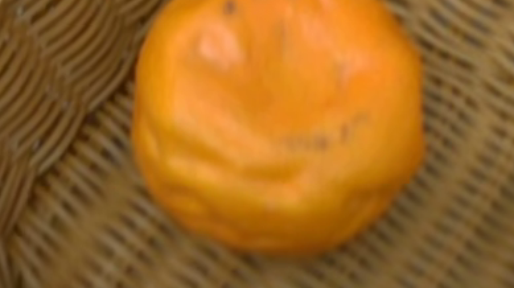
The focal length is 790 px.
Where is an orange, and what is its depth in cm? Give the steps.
Pixel: (279, 107)
Opposite edges: (134, 96), (422, 118)
Size in the image = √((422 − 134)² + (118 − 96)²) = 289 px
Real size ≈ 6.4 cm
Distance from the camera = focal length × real size / size in the image = 790 × 6.4 / 289 = 17.5 cm
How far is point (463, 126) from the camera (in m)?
0.234
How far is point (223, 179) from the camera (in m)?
0.170
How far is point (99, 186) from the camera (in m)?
0.216
